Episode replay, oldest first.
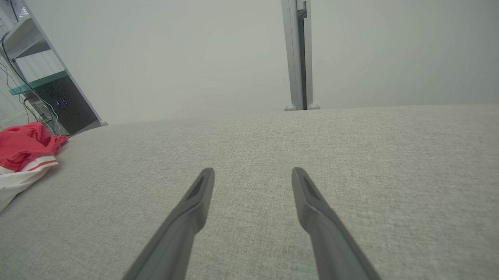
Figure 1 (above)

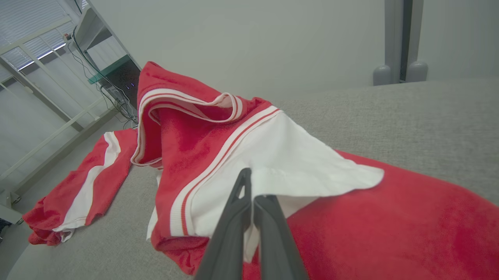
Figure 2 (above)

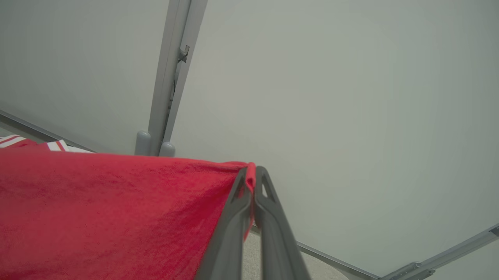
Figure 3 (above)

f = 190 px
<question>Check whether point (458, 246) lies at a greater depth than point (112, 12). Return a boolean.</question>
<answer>true</answer>
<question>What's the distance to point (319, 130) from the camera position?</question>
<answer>18.4 inches</answer>
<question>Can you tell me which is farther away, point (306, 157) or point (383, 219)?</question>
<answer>point (383, 219)</answer>
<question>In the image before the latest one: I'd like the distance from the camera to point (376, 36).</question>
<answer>16.8 inches</answer>
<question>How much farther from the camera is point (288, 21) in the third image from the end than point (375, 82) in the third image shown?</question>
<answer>3.9 inches</answer>
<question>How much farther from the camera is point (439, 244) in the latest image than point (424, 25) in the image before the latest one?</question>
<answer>9.7 inches</answer>
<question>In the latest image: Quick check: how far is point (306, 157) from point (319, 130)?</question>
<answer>3.3 inches</answer>
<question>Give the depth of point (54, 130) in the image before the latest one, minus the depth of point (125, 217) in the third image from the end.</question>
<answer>77.6 inches</answer>
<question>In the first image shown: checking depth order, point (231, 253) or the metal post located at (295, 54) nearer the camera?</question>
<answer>point (231, 253)</answer>
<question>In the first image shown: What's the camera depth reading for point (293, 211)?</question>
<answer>5.4 inches</answer>
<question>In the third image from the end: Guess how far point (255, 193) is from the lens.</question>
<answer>6.3 inches</answer>
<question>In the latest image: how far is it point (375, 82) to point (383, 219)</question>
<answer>17.4 inches</answer>
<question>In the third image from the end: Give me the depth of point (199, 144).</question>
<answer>10.2 inches</answer>
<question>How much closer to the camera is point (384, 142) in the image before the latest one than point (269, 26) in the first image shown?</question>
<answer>13.7 inches</answer>
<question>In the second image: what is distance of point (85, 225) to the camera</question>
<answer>10.1 inches</answer>
